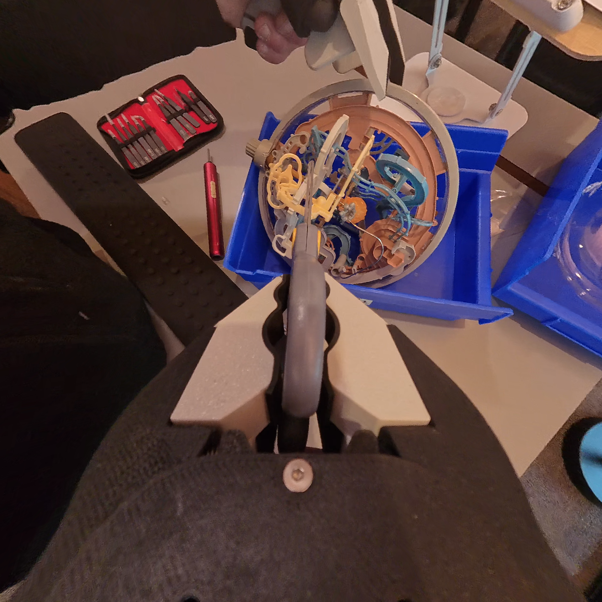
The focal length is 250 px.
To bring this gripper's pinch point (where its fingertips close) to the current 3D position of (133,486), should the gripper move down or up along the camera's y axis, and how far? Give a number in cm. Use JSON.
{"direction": "down", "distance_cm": 5.2}

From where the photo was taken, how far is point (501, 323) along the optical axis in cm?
32.5

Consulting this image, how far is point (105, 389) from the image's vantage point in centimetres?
22.9

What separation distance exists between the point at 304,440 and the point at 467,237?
352 millimetres

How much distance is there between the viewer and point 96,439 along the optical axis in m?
0.218

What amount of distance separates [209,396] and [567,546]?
175.1 centimetres

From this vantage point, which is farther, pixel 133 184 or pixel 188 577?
pixel 133 184

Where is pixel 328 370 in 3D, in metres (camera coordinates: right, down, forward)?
(0.008, 0.021, 0.076)

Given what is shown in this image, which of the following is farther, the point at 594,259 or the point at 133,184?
the point at 133,184

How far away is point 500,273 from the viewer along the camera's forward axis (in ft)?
1.118

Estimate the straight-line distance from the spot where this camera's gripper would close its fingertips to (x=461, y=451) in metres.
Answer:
0.113

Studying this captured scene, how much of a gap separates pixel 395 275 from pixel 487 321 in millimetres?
115

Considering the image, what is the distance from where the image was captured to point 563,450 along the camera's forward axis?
3.633ft

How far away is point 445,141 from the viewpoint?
0.222 metres

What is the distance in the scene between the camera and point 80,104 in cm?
47.5

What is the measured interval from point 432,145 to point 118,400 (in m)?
0.381

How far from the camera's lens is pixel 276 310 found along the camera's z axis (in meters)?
0.103

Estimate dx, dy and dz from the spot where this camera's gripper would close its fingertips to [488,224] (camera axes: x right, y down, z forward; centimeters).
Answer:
(23.0, -7.9, 15.8)

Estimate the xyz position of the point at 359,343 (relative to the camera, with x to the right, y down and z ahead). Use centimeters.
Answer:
(2.0, 1.5, 8.6)

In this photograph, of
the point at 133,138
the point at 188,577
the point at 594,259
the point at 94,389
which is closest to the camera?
the point at 188,577

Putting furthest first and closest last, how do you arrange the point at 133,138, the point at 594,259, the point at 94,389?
the point at 133,138
the point at 594,259
the point at 94,389

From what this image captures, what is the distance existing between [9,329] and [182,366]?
176 mm

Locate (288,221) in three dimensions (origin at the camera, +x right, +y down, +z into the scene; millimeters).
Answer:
(-13, -79, 252)

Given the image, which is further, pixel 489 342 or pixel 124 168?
pixel 124 168

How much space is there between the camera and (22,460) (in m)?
0.166

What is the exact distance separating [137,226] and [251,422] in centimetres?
40.6

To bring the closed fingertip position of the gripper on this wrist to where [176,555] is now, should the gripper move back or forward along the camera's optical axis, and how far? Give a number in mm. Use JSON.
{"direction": "back", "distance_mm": 113}
